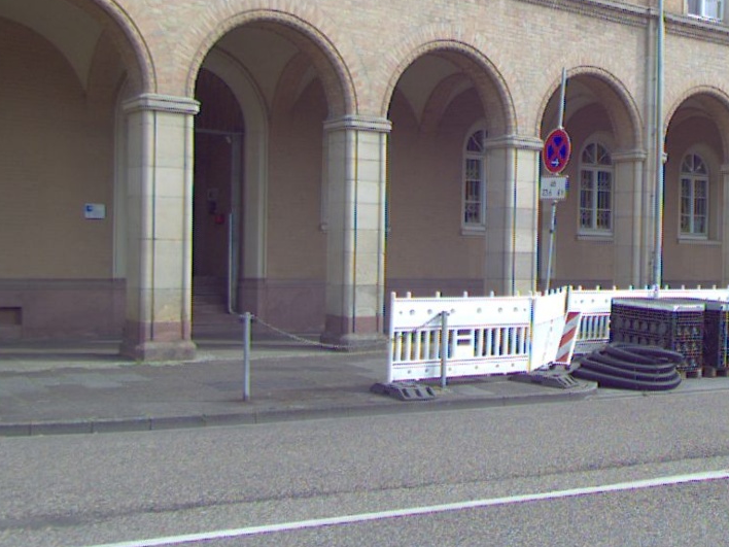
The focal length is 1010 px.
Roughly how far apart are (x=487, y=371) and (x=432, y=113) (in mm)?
8291

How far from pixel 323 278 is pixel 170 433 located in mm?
7214

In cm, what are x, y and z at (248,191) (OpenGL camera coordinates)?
(-197, 138, -1819)

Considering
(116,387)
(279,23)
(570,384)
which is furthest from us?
(279,23)

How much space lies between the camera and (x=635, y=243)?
18.6 metres

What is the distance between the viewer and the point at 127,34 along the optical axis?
13748mm

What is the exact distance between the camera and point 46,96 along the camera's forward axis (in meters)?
16.3

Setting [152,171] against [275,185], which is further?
[275,185]

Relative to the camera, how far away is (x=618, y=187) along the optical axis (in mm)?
18850

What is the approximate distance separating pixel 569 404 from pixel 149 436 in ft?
14.4

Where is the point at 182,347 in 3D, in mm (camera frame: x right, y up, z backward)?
(-2413, -960, -14194)

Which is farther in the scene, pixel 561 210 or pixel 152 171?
pixel 561 210

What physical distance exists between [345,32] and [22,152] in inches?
206

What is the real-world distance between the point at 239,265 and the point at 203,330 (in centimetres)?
200

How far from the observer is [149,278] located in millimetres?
14006

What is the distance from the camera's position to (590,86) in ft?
64.9

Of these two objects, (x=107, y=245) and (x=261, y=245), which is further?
(x=261, y=245)

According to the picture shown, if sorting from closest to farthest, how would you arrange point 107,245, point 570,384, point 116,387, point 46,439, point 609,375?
point 46,439 → point 116,387 → point 570,384 → point 609,375 → point 107,245

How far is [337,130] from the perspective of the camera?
1561 cm

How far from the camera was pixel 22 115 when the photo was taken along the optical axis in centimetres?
1620

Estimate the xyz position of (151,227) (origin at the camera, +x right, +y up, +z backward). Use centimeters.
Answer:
(-278, 60, -1401)

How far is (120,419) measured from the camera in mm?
9720

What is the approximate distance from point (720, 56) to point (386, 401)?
1228cm
